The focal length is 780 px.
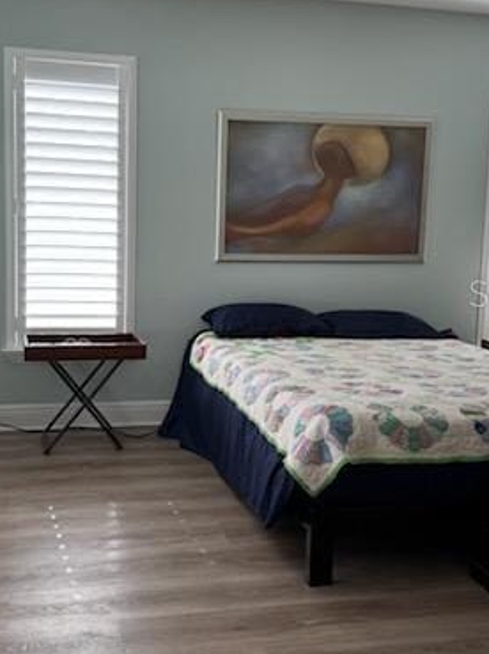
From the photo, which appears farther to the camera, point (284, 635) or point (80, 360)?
point (80, 360)

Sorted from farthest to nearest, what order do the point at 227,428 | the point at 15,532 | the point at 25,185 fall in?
the point at 25,185
the point at 227,428
the point at 15,532

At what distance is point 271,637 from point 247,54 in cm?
341

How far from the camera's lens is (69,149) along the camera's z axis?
14.6 feet

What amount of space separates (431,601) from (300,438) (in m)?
0.71

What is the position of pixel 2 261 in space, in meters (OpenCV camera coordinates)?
(-1.40, -0.38, 4.45)

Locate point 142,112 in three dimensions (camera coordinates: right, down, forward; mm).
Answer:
(-602, -1269, 4555)

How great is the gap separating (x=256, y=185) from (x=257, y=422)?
1944mm

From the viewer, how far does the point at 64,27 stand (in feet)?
14.3

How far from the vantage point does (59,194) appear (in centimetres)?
446

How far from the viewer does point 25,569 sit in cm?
285

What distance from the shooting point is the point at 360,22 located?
191 inches

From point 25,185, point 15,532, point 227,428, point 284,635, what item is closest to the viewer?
point 284,635

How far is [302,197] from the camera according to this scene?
4.85m

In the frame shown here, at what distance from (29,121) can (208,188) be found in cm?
112

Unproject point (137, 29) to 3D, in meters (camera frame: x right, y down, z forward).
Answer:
(-0.63, -1.74, 4.48)

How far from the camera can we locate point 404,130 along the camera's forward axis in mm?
4990

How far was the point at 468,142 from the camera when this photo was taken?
16.9 feet

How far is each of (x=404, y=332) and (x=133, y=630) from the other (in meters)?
2.85

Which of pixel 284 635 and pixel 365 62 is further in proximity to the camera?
pixel 365 62

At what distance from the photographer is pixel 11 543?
3.06 meters

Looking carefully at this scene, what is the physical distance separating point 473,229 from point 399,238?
0.55 meters

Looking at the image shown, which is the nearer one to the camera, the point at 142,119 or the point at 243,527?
the point at 243,527
